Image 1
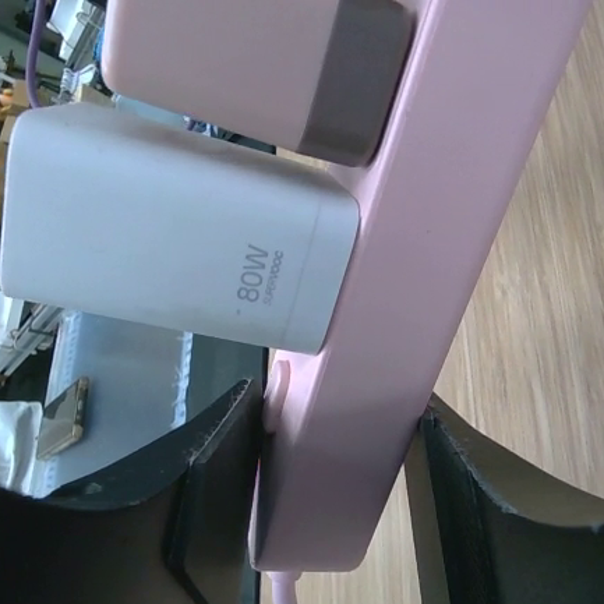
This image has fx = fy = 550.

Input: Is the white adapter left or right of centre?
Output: left
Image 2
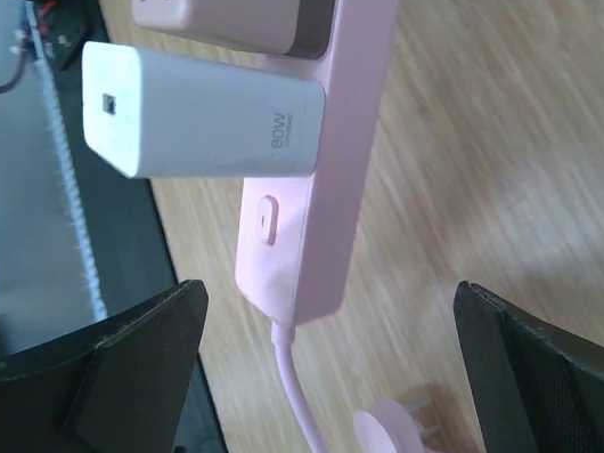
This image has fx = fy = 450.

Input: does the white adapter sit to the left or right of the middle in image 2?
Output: left
